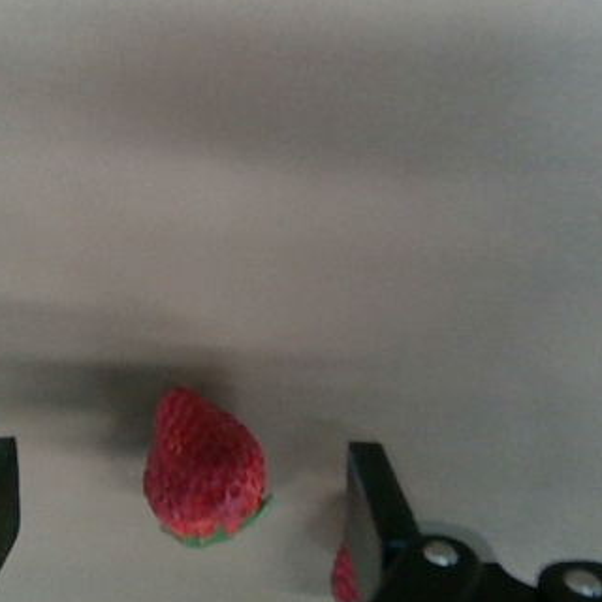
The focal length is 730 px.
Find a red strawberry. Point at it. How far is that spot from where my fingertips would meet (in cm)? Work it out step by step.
Where the fingertips would meet: pixel (188, 469), depth ≈ 16.4 cm
Red strawberry: pixel (204, 475), depth ≈ 17.5 cm
Ahead = object depth − fingertip depth = 17.5 − 16.4 = 1.1 cm
Right of the fingertips ≈ 0.3 cm
Down from the fingertips ≈ 0.5 cm
Total distance = √(ahead² + right² + down²) = √(1.1² + 0.3² + 0.5²) = 1.2 cm
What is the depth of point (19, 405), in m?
0.190
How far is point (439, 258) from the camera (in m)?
0.182
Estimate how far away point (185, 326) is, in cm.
18.5
